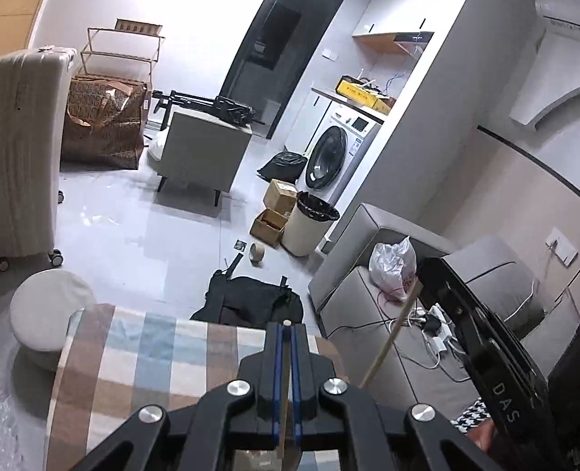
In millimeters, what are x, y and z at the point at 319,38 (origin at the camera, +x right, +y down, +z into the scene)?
(333, -2163, 2520)

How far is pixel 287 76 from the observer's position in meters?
3.111

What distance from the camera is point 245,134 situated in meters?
1.377

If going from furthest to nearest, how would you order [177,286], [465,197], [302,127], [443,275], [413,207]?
[302,127]
[413,207]
[465,197]
[177,286]
[443,275]

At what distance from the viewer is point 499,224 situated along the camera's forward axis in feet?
3.779

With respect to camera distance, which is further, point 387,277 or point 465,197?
point 465,197

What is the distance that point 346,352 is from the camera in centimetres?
91.8

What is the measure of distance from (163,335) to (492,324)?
502 millimetres

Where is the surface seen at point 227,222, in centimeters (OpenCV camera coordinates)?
(-34.2, -7.4, 152.8)

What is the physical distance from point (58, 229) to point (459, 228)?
2009 millimetres

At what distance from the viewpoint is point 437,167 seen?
1506 millimetres

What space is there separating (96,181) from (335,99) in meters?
1.919

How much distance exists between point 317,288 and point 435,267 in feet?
3.567

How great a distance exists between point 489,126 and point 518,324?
1.183m

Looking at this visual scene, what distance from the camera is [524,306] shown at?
0.756 m

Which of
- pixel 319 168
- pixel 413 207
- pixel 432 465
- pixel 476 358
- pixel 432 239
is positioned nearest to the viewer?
pixel 432 465

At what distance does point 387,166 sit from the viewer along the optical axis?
145.4 centimetres

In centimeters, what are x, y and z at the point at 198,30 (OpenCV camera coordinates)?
(-73.4, -173.5, 180.6)

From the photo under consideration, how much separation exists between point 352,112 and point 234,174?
87.3 centimetres

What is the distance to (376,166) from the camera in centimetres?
144.1

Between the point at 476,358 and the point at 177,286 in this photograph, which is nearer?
the point at 476,358

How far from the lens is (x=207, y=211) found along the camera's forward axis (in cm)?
152.1

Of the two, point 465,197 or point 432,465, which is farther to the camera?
point 465,197
